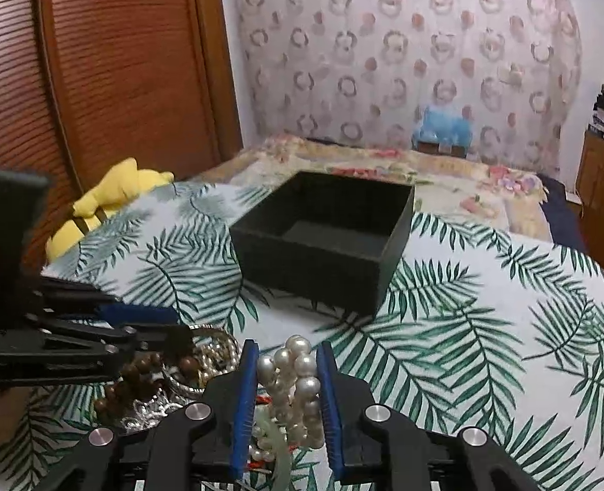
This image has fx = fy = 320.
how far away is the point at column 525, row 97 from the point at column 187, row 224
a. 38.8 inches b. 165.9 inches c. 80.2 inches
c
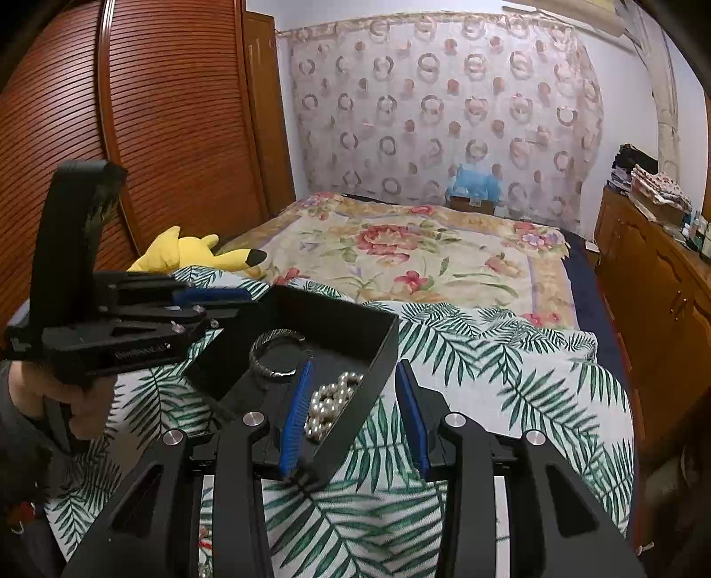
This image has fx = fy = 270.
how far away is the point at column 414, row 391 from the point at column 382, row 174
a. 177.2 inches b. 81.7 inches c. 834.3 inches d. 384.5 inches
b
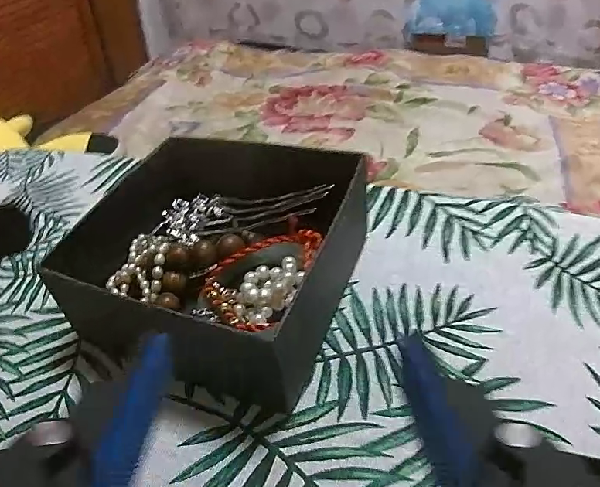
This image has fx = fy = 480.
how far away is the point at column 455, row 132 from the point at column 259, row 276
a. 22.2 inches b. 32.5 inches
b
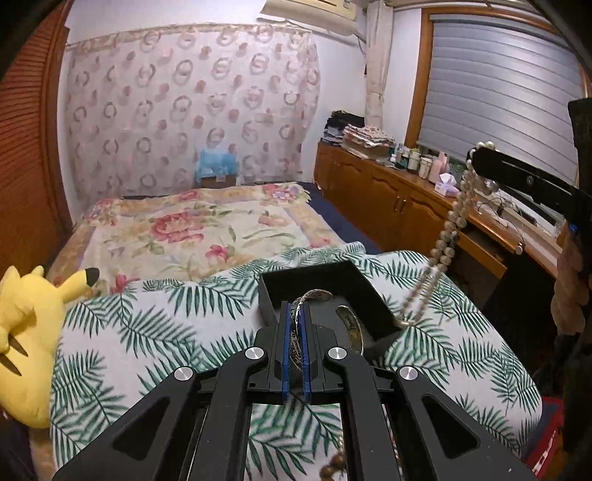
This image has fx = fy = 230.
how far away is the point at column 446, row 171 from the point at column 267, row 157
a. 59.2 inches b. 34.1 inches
a
